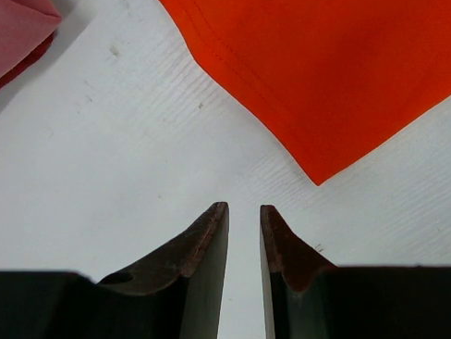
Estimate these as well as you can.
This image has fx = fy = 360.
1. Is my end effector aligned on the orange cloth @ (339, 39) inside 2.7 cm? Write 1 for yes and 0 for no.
0
